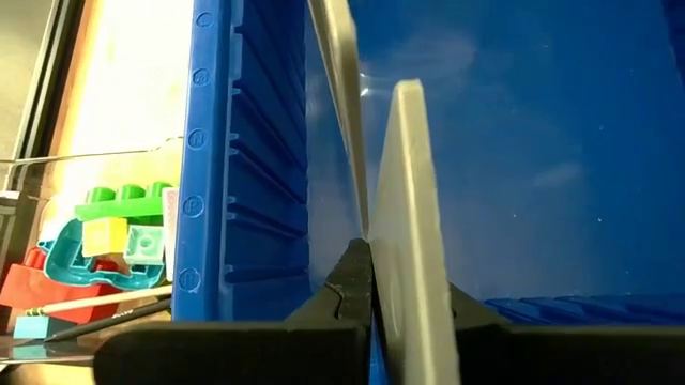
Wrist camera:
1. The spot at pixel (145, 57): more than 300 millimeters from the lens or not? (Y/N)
Y
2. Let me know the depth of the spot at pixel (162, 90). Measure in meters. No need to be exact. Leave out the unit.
0.39
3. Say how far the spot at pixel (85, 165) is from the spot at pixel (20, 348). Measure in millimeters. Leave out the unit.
185
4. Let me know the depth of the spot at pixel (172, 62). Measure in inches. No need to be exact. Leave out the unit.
16
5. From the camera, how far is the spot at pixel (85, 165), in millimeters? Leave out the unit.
381
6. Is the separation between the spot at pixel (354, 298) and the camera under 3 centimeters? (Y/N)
N
